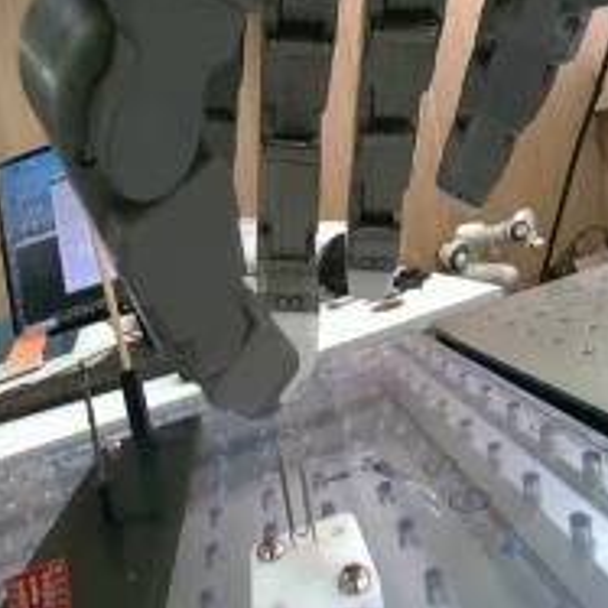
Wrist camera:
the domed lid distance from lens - Domed lid not found
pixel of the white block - (x=313, y=593)
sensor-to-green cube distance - Not in this picture
